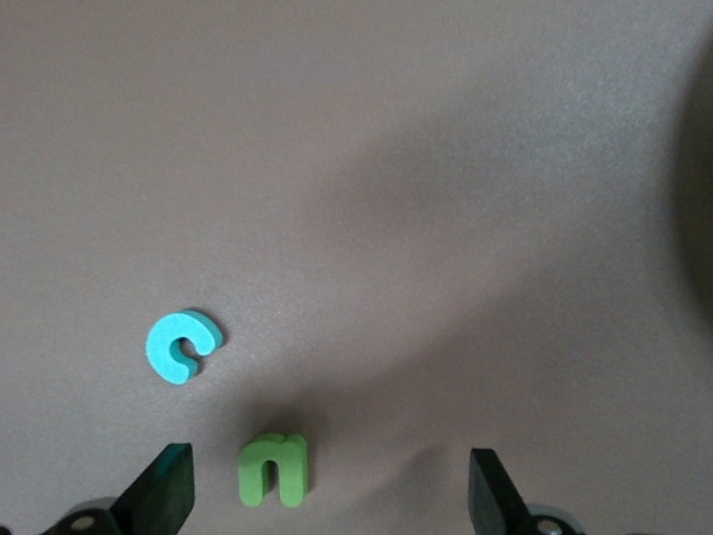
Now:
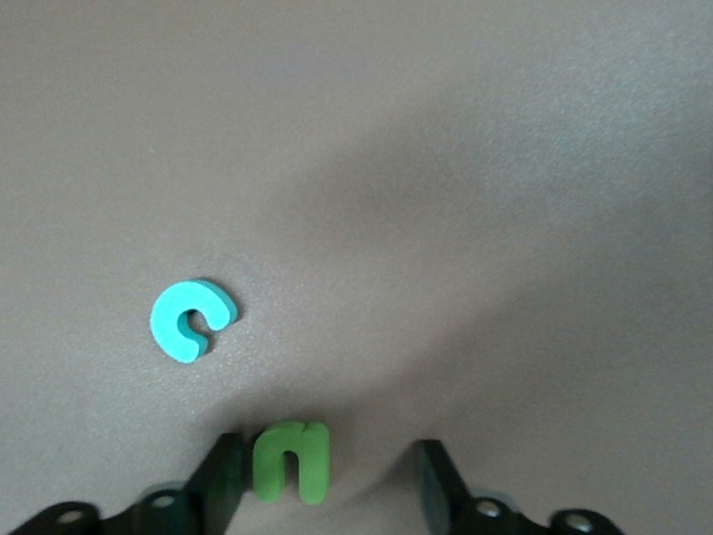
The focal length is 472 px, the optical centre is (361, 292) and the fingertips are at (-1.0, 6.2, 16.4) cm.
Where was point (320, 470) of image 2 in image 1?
[299, 477]
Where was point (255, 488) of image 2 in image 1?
[239, 495]
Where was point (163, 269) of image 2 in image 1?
[156, 301]
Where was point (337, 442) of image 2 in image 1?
[318, 449]
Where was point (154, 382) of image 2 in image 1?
[152, 401]
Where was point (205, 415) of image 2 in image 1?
[197, 429]
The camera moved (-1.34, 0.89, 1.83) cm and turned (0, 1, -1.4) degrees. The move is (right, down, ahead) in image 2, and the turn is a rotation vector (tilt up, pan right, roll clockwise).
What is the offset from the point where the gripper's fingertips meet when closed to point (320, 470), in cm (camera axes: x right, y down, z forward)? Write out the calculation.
Same point in image 1: (299, 477)
Lens distortion: small
With the camera's turn undone = (299, 477) rotated by (0, -1, 1.4) degrees = (286, 476)
Parallax in x = 286 - 320 = -34 px
Pixels from centre = 286 - 361 = -75 px
Depth = (focal length * move right - pixels from centre * move ahead) / parallax = (472 * (-1.34) - (-75) * 1.83) / (-34) = (-632.48 - (-137.25)) / (-34) = -495.23 / (-34) = 14.6 cm
Right of the camera = (x - centre x) * depth / focal length = (320 - 361) * 14.6 / 472 = -1.3 cm
Down from the camera = (y - centre y) * depth / focal length = (470 - 292) * 14.6 / 472 = 5.5 cm
Offset = (right, down, depth) - fingertips = (-1.3, 5.5, 14.6) - (-1.0, 6.2, 16.4) = (-0.3, -0.7, -1.8) cm
Between the fingers? yes
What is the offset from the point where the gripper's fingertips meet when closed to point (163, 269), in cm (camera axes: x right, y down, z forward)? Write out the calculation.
Same point in image 1: (156, 301)
Lens distortion: small
With the camera's turn undone = (156, 301) rotated by (0, -1, 1.4) degrees = (146, 296)
Parallax in y = 296 - 269 = 27 px
Pixels from centre = 296 - 292 = 4 px
Depth = (focal length * move down - pixels from centre * move ahead) / parallax = (472 * 0.89 - 4 * 1.83) / 27 = (420.08 - 7.32) / 27 = 412.76 / 27 = 15.3 cm
Right of the camera = (x - centre x) * depth / focal length = (163 - 361) * 15.3 / 472 = -6.4 cm
Down from the camera = (y - centre y) * depth / focal length = (269 - 292) * 15.3 / 472 = -0.7 cm
Offset = (right, down, depth) - fingertips = (-6.4, -0.7, 15.3) - (-1.0, 6.2, 16.4) = (-5.4, -6.9, -1.1) cm
Between the fingers? no
